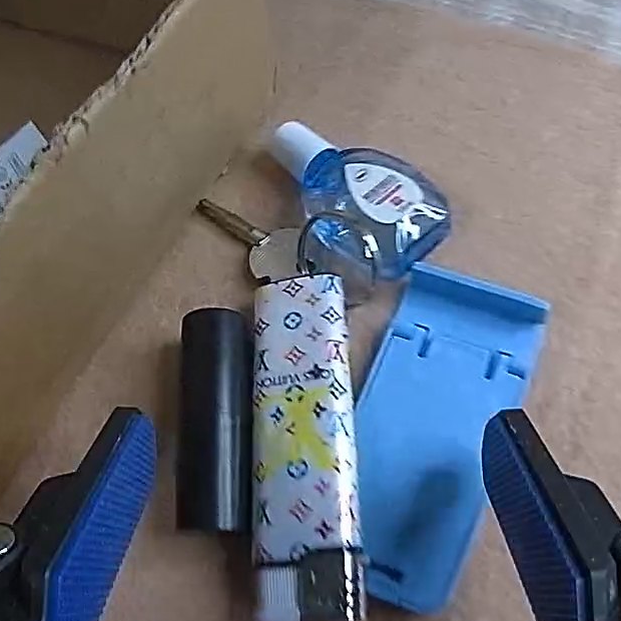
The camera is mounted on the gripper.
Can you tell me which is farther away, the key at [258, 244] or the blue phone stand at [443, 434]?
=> key
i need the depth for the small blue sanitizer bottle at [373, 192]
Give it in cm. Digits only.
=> 15.3
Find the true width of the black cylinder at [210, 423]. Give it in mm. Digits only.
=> 17
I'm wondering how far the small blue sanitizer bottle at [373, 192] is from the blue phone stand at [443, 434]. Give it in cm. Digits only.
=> 6.1
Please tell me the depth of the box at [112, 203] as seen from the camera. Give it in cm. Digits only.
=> 12.9
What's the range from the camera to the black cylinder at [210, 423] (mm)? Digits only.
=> 131
